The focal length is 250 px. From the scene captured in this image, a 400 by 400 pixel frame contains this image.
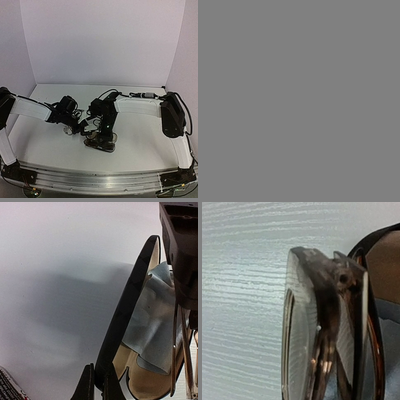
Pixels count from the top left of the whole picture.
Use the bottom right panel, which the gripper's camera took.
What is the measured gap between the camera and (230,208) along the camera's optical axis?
0.435ft

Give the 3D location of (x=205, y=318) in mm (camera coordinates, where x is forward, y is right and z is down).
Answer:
(149, -61, 11)

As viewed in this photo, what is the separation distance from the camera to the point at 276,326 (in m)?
0.136

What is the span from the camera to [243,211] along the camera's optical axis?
13.1 centimetres

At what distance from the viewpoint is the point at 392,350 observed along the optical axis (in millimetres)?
106

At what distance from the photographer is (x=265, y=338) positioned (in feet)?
0.459

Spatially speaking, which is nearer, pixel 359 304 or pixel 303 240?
pixel 359 304

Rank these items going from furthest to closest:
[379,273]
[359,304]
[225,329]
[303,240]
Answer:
[225,329] → [303,240] → [379,273] → [359,304]

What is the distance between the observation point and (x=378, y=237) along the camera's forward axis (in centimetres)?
10.4

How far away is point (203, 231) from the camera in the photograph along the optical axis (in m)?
0.139

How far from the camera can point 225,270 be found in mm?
140

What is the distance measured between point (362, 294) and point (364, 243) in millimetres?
41

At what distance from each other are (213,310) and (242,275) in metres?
0.031

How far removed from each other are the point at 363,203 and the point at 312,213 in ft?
0.088

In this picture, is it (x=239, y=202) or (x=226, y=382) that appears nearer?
(x=239, y=202)

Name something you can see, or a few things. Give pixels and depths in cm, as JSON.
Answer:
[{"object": "plain white bench", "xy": [222, 286], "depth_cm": 14.2}]

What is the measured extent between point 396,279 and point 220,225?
10.1 cm

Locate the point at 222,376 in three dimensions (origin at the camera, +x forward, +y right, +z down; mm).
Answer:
(153, -52, 50)
